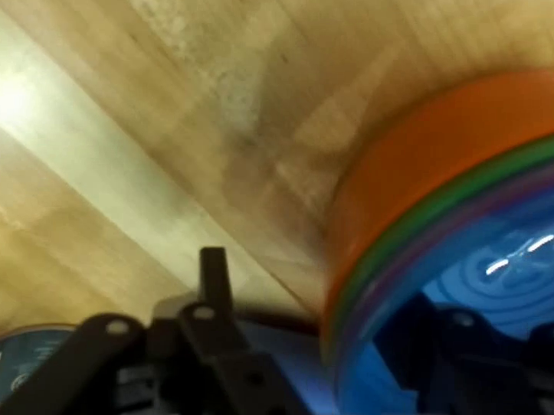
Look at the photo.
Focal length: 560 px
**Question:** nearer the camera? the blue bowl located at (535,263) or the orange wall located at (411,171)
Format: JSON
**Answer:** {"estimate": "orange wall"}

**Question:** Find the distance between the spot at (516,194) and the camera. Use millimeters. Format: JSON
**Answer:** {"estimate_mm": 114}

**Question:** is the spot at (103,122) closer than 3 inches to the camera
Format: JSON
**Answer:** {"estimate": false}

